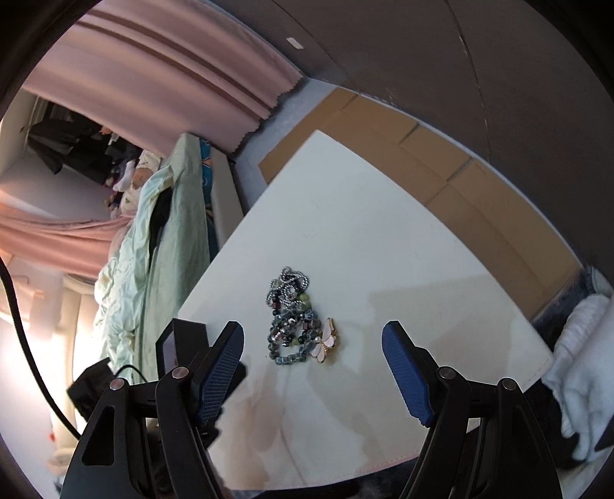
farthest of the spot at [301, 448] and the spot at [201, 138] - The spot at [201, 138].
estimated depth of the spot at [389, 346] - 10.5 centimetres.
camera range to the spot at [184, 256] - 57.9 centimetres.
